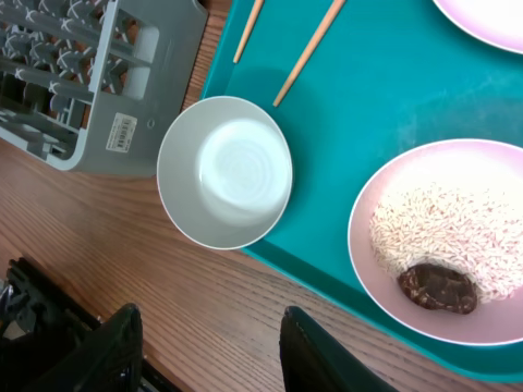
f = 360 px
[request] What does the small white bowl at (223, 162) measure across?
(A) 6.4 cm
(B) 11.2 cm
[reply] B
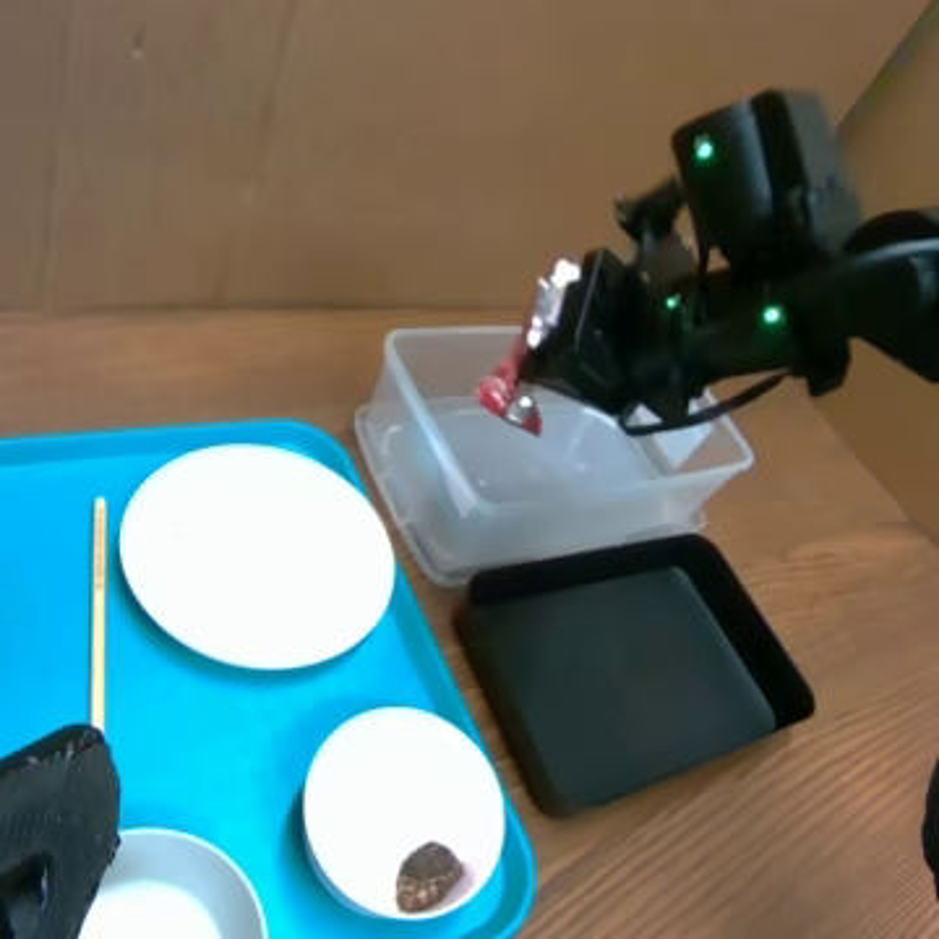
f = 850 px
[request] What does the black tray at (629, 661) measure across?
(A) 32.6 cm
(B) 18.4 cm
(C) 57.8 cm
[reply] B
